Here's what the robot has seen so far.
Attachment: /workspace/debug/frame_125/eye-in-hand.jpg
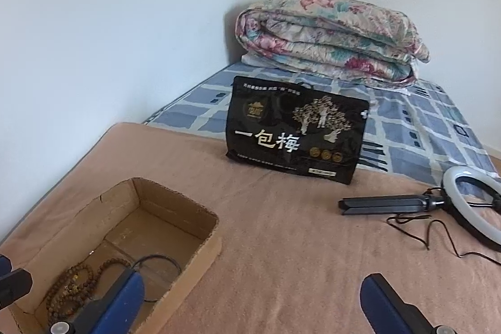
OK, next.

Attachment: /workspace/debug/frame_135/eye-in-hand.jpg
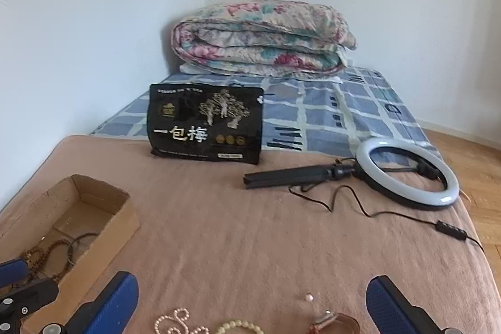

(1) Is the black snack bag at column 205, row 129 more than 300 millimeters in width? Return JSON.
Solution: {"value": false}
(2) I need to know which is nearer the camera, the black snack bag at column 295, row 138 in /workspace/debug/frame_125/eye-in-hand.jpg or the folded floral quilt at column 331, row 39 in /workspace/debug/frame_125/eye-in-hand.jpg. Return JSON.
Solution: {"value": "black snack bag"}
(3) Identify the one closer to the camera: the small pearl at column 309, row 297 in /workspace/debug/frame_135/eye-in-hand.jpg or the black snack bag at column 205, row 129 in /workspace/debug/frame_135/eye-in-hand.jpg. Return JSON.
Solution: {"value": "small pearl"}
